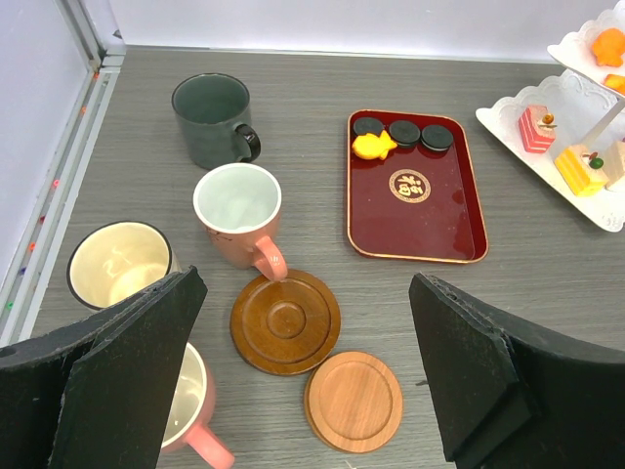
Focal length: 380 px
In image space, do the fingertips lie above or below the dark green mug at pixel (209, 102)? below
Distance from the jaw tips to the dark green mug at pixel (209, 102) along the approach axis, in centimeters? roughly 36.3cm
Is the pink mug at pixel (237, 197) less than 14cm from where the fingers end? no
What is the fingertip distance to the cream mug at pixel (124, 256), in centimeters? roughly 29.1cm
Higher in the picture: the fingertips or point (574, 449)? the fingertips
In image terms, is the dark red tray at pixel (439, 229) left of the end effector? no
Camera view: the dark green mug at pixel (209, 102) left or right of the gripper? left
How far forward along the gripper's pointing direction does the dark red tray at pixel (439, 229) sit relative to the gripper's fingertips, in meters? roughly 0.227m
